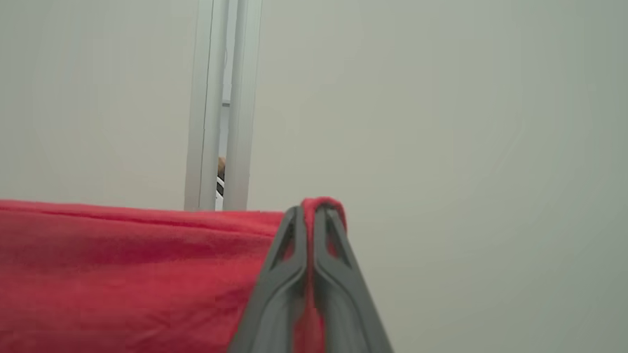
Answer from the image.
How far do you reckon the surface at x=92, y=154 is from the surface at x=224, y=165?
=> Roughly 16.3 cm.
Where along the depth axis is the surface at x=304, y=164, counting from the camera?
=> Roughly 41.6 cm.
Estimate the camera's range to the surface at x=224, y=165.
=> Roughly 42.4 cm.
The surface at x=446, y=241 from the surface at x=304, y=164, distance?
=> Roughly 19.0 cm.
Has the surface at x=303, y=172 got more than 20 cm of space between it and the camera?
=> Yes.
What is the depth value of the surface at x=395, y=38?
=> Roughly 41.5 cm.
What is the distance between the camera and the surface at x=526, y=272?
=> Roughly 40.4 cm.
